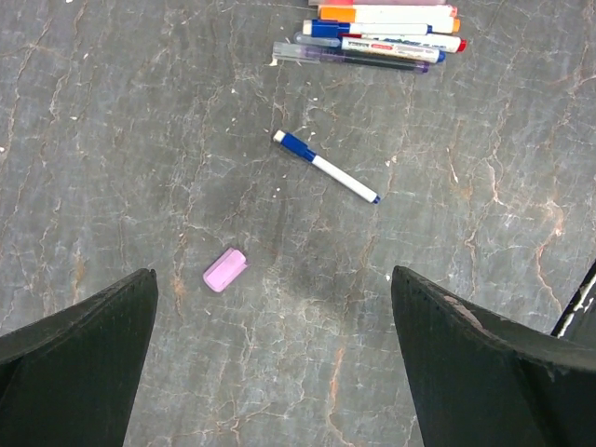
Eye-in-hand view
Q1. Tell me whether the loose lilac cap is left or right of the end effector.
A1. Left

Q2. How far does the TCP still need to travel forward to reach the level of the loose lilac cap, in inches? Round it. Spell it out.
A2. Five inches

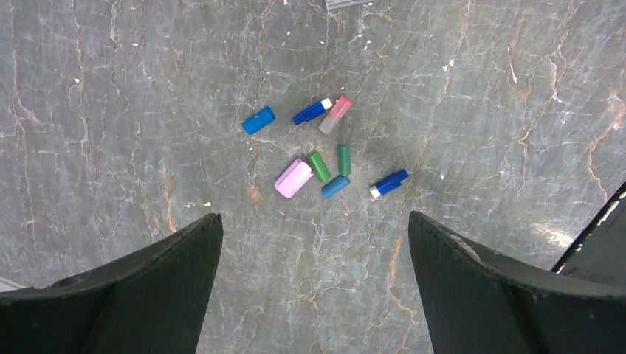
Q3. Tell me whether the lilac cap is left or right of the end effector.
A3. Left

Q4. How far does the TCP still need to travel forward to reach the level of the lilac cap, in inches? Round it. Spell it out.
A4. Five inches

